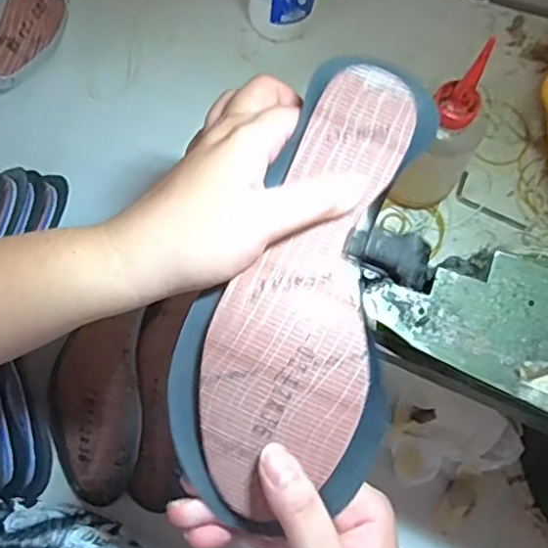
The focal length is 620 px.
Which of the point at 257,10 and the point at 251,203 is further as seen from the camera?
the point at 257,10

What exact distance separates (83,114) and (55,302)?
28.5 cm

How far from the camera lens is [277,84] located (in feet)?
1.082

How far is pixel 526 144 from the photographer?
20.53 inches

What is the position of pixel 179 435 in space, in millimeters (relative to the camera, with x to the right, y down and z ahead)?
(-45, 77, 294)

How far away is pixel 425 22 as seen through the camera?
538 mm

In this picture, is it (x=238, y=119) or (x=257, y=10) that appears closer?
(x=238, y=119)

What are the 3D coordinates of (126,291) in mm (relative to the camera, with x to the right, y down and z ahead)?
(-68, 8, 280)

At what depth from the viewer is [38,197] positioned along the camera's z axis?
0.456m

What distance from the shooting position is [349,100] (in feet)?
1.051

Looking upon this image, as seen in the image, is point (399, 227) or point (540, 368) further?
point (399, 227)

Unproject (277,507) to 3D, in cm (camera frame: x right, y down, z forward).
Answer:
(0.1, 10.4, 27.8)

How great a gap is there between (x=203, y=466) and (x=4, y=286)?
124 millimetres

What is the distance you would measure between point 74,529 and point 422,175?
357mm

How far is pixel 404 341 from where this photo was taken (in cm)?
30.2

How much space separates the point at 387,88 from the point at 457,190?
0.692ft

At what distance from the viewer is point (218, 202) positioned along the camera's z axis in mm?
280

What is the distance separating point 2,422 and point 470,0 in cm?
50.9

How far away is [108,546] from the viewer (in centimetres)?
36.6

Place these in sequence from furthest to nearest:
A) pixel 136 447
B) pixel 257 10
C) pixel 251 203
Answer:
1. pixel 257 10
2. pixel 136 447
3. pixel 251 203

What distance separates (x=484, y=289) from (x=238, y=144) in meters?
0.139

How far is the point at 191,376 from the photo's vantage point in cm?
29.3

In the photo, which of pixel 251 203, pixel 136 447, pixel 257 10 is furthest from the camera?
pixel 257 10
